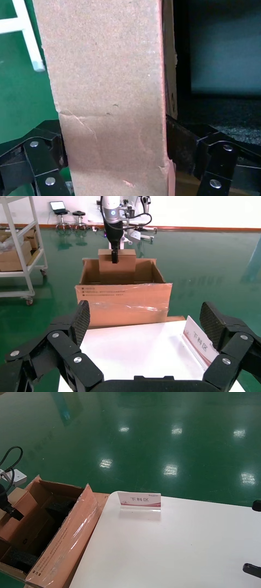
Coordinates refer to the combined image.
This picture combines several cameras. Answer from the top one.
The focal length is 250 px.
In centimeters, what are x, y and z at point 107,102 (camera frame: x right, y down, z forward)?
(-1.2, 0.2, 12.3)

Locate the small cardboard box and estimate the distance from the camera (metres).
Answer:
(108,85), 0.120 metres

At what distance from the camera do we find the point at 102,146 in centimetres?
13.1

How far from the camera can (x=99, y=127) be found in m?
0.128

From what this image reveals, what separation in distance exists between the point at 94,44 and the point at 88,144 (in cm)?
5.4

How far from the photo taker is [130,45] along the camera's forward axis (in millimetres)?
112

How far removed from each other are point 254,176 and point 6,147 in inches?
4.47

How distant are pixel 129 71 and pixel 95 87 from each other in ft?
0.061

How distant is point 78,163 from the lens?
137 millimetres

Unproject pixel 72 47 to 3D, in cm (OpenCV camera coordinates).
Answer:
(-2.8, -2.4, 11.5)

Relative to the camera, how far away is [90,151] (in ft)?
0.437

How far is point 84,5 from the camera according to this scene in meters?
0.109

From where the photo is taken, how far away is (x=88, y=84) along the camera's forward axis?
12.1cm

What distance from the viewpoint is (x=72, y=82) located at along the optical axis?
0.398ft

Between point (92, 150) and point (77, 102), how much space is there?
0.028 metres
